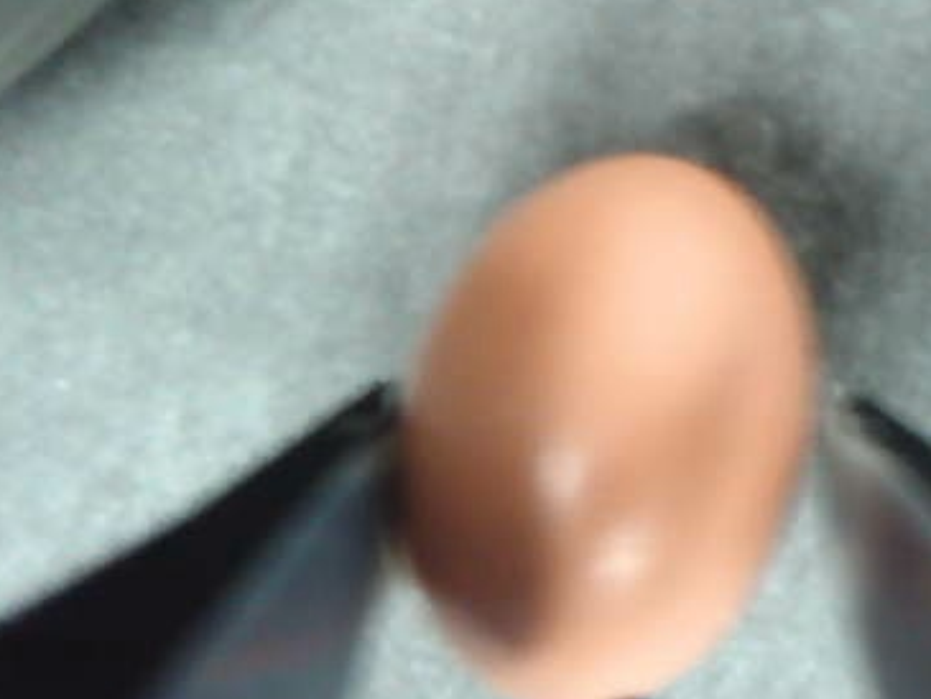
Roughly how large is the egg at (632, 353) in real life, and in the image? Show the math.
Physical size ≈ 5.6 cm
Opposite edges: (504, 693), (703, 168)
Size in pixels = √((703 − 504)² + (693 − 168)²) = 561 px
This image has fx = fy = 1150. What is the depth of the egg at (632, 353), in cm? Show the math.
Depth = focal length × physical size ÷ size in pixels = 1150 × 5.6 ÷ 561 = 11.5 cm
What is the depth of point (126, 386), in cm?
15.3
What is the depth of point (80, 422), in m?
0.153
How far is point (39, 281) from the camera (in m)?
0.153
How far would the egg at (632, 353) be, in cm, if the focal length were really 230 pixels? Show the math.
Depth = focal length × physical size ÷ size in pixels = 230 × 5.6 ÷ 561 = 2.3 cm
